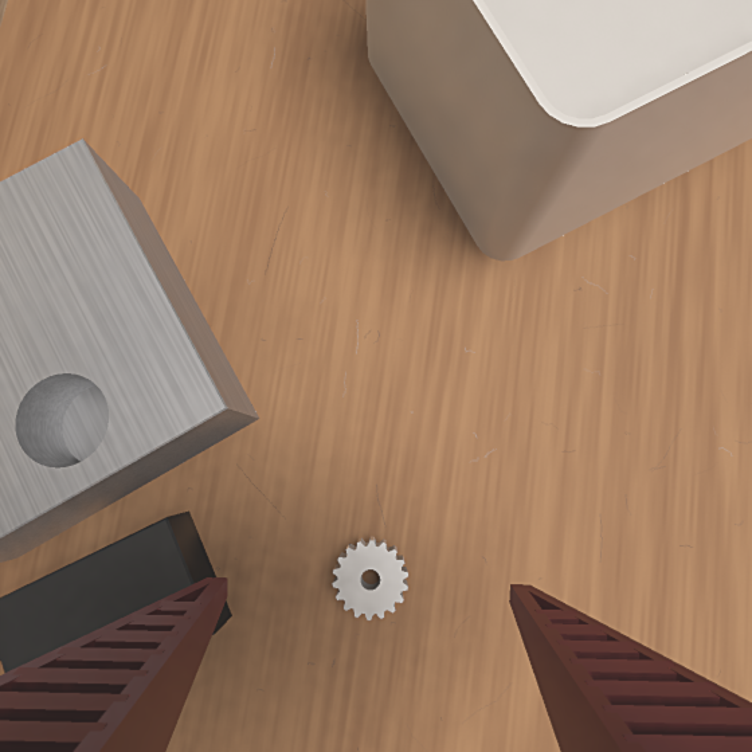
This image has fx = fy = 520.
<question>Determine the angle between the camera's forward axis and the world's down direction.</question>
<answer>9 deg.</answer>
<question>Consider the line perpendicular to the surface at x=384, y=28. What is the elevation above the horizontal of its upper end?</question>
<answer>0 deg.</answer>
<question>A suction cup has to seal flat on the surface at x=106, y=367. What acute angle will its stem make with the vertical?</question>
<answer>0 deg.</answer>
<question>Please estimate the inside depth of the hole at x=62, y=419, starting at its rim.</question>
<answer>2.4 centimeters.</answer>
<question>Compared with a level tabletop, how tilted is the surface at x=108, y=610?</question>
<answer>0 deg.</answer>
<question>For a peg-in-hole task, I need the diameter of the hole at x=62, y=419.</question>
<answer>2.9 centimeters.</answer>
